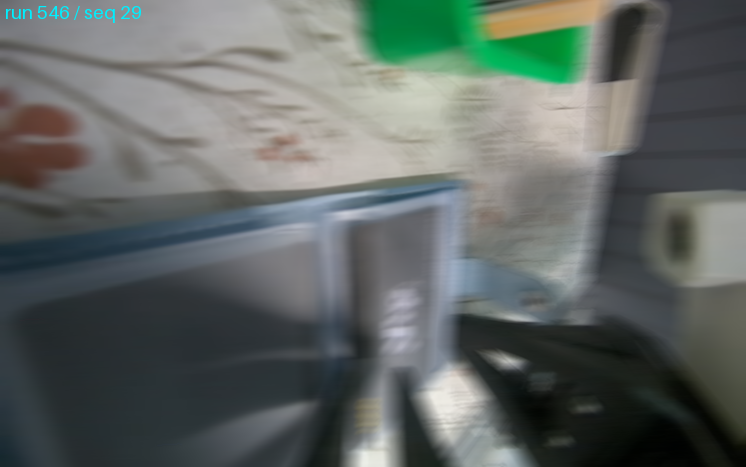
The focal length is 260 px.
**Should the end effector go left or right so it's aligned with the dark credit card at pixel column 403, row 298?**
Right

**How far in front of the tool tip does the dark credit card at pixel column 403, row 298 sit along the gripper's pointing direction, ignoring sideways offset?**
24 millimeters

